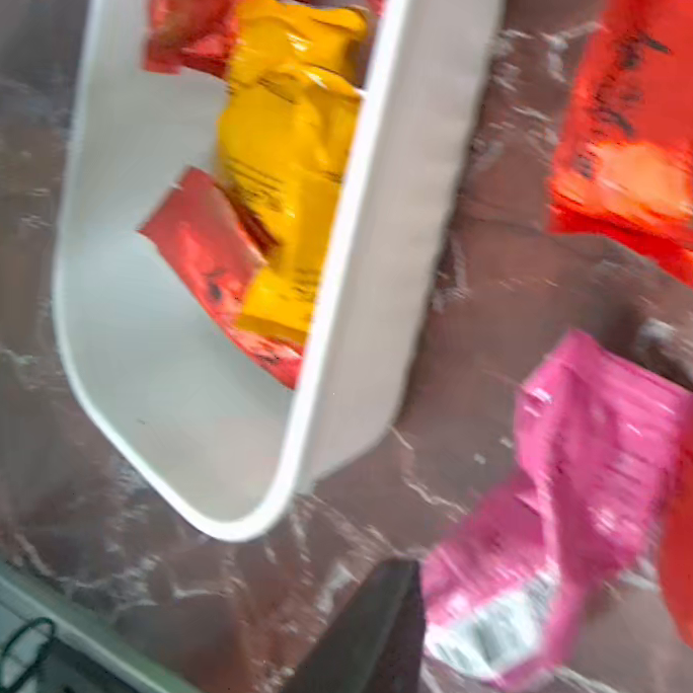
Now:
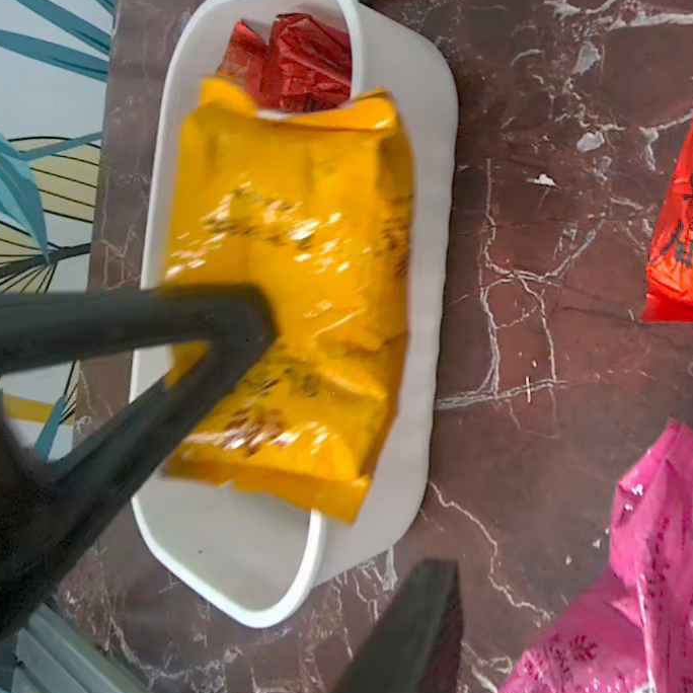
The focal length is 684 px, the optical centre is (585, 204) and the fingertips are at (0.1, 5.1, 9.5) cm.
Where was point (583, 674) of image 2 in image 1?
[489, 562]
